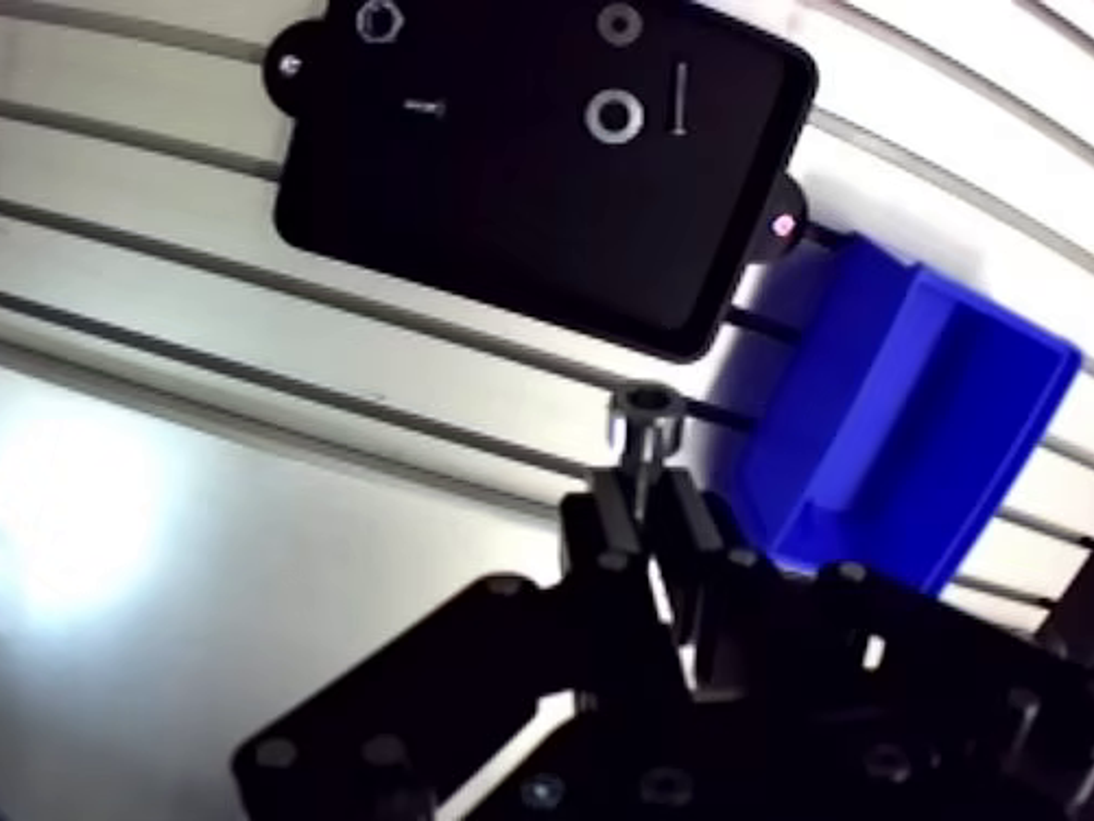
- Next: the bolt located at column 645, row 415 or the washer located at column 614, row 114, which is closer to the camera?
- the bolt
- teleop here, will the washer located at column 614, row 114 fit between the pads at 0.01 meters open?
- no
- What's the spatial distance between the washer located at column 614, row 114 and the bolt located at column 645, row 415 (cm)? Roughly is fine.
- 21 centimeters
